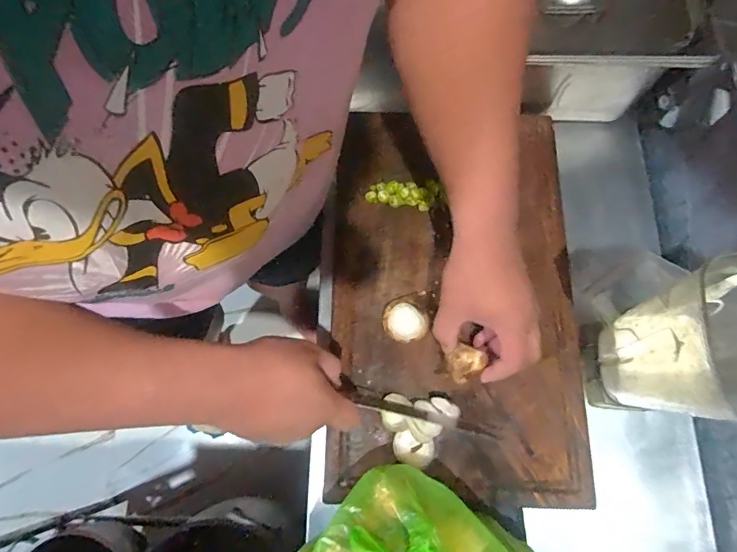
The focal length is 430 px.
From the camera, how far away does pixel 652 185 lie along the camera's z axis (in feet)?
1.965

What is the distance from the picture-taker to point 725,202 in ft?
1.623

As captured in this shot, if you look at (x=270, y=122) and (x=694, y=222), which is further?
(x=694, y=222)

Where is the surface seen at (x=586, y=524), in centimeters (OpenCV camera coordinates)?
(25.9, 29.7, 50.7)

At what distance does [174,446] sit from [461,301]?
1.161 metres

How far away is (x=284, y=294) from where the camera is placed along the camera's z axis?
1158 mm

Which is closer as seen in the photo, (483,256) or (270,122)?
(270,122)

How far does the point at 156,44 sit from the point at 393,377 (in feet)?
1.333

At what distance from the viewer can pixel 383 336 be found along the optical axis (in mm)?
522

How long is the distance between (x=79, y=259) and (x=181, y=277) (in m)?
0.091

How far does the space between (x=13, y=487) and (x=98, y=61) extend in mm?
1556

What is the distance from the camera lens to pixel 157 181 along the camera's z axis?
0.253 meters

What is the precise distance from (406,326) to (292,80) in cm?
31.8

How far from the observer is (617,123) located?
0.651 meters

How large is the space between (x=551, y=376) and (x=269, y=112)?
0.432m

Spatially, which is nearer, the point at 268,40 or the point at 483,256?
the point at 268,40

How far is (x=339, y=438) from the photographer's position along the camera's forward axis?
1.627 feet

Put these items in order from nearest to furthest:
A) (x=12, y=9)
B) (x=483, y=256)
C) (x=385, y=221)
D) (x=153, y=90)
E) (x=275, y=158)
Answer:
1. (x=12, y=9)
2. (x=153, y=90)
3. (x=275, y=158)
4. (x=483, y=256)
5. (x=385, y=221)

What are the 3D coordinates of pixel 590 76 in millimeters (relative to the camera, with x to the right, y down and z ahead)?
(270, -243, 516)

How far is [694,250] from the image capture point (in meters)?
0.535

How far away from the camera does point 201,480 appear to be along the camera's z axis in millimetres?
1211

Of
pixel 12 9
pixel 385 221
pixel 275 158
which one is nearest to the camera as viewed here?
pixel 12 9

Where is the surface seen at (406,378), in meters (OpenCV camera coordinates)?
(0.045, 0.121, 0.504)
